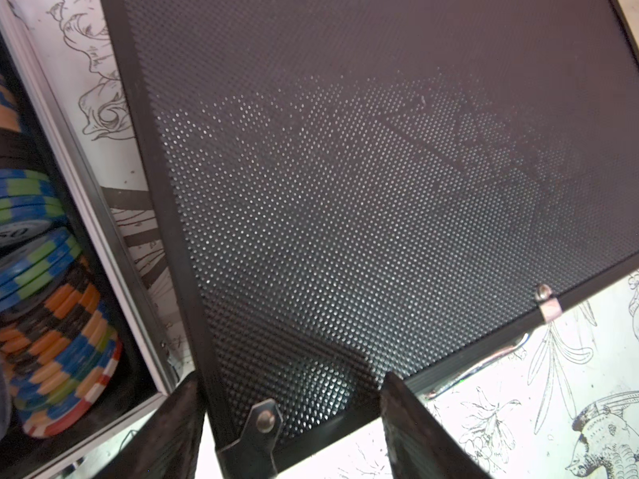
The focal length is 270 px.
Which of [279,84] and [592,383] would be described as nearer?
[279,84]

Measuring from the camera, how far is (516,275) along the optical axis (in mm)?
125

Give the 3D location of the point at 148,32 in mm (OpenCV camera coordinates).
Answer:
(-61, -70, 90)

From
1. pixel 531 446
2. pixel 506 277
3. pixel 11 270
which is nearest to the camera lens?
pixel 11 270

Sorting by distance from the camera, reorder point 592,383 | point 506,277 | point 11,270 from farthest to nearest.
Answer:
point 592,383 > point 506,277 > point 11,270

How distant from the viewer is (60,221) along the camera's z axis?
0.10m

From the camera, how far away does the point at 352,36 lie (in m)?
0.12

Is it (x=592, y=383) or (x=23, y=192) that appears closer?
(x=23, y=192)

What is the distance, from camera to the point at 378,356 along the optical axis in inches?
4.01

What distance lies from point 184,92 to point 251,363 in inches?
3.59

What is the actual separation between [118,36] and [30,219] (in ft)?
0.23

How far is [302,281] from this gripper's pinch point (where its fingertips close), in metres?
0.04

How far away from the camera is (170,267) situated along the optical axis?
0.08m

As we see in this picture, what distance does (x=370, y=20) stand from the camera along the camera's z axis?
123 millimetres

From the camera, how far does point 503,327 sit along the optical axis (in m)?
0.12

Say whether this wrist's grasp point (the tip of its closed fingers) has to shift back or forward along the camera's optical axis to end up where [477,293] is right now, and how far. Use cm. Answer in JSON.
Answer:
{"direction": "forward", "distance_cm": 2.2}

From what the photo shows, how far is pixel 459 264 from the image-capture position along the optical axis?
0.387ft

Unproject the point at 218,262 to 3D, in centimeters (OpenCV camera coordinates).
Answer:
(-3.4, 0.7, 8.8)

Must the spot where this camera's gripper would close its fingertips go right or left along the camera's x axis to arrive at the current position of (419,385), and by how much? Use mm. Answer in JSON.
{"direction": "right", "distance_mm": 46}

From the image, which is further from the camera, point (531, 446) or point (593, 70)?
point (531, 446)

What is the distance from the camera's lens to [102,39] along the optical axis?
13.6cm

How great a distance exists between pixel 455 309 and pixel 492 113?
90 mm

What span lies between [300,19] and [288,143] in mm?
55

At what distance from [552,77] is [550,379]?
19.0 cm

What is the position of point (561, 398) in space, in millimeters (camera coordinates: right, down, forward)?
(173, 108, 214)

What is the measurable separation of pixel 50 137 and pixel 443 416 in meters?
0.25

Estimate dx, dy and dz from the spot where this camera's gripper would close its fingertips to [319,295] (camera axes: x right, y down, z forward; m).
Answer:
(0.009, -0.030, 0.002)
